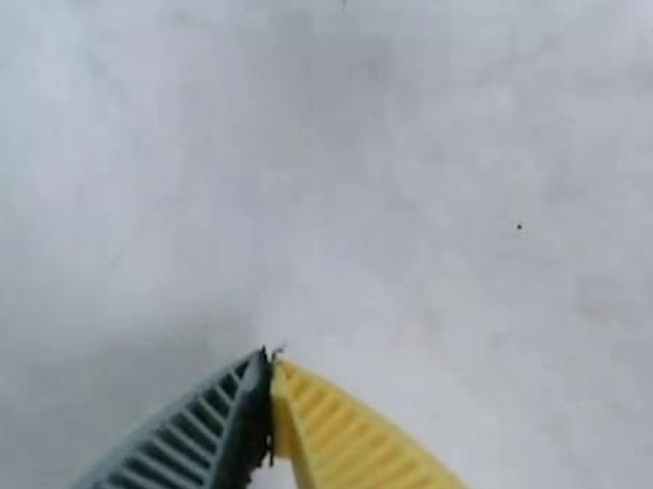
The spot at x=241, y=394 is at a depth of 5 in.
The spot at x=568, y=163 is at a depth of 7 in.
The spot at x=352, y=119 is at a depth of 7 in.
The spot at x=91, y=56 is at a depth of 7 in.
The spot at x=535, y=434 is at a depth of 6 in.
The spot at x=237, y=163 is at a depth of 7 in.
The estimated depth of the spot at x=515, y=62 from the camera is 7 in.
